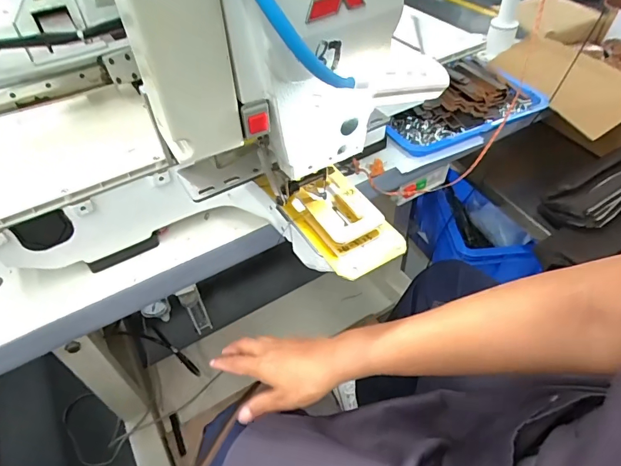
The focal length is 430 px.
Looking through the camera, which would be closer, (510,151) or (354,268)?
(354,268)

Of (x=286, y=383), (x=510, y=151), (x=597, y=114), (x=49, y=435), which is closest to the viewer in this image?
(x=286, y=383)

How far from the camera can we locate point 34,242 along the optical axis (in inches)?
18.33

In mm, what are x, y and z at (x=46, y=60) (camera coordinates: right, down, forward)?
(-316, -206, 511)

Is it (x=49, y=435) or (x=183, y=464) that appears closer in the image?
(x=183, y=464)

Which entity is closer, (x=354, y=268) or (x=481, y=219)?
(x=354, y=268)

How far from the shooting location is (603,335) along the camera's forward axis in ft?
1.077

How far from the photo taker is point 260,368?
0.455 metres

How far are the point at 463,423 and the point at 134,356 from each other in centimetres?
85.2

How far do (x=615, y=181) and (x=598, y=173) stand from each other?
0.026 metres

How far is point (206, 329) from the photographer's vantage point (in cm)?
108.5

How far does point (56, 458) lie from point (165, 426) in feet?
0.941

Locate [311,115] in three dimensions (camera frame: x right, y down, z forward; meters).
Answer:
(0.001, -0.079, 0.286)

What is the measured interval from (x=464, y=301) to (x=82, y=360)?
681 millimetres

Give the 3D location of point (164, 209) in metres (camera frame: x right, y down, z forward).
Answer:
(-0.181, -0.029, 0.527)

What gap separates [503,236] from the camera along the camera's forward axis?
1055 mm

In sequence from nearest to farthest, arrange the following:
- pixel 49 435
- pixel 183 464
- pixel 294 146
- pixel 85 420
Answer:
pixel 294 146 → pixel 183 464 → pixel 49 435 → pixel 85 420

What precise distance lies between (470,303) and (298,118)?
23.6cm

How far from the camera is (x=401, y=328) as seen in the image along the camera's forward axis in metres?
0.408

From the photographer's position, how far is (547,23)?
839mm

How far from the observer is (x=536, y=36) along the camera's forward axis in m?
0.827

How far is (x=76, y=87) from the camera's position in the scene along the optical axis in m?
0.542

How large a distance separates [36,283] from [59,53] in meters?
0.277
